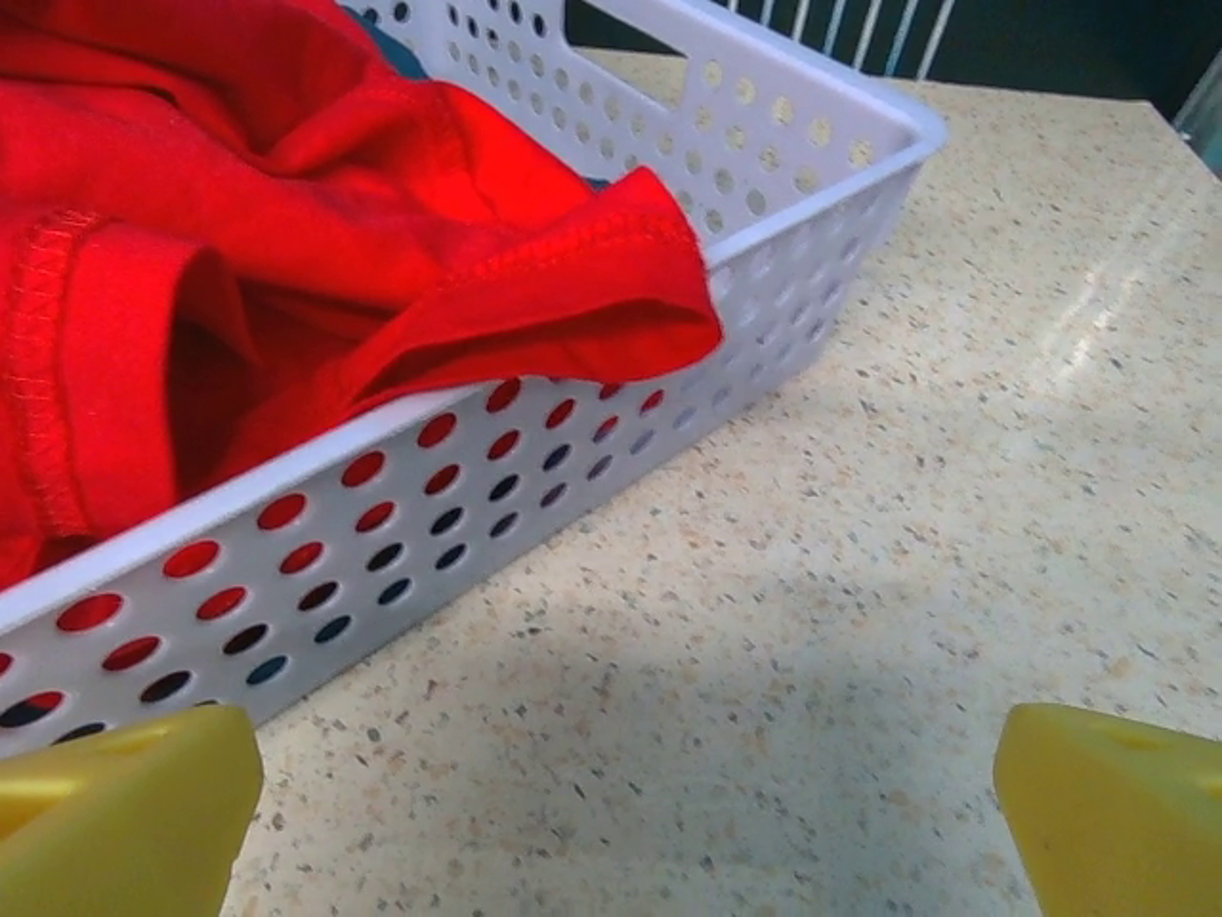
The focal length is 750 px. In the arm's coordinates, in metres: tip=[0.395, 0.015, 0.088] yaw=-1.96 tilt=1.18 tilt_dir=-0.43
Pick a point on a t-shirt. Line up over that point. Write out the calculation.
T-shirt: at (287, 270)
Going straight down, the gripper lands at: (590, 885)
Offset right in the picture ≈ -0.070 m
Offset up in the picture ≈ 0.097 m
Picture right, in the arm's axes = (cos(yaw), sin(yaw)) = (cos(-1.96), sin(-1.96)) = (-0.379, -0.925)
Picture up, in the arm's axes = (-sin(yaw), cos(yaw)) = (0.925, -0.379)
Move = offset right × picture right + offset up × picture up = -0.070 × (-0.379, -0.925) + 0.097 × (0.925, -0.379) = (0.116, 0.028) m
Target = tip + move = (0.395, 0.015) + (0.116, 0.028) = (0.511, 0.043) m
Length of the move = √(0.116² + 0.028²) = 0.119 m
Lined up before the move (within 0.02 m)? 0.119 ≥ 0.02, so no
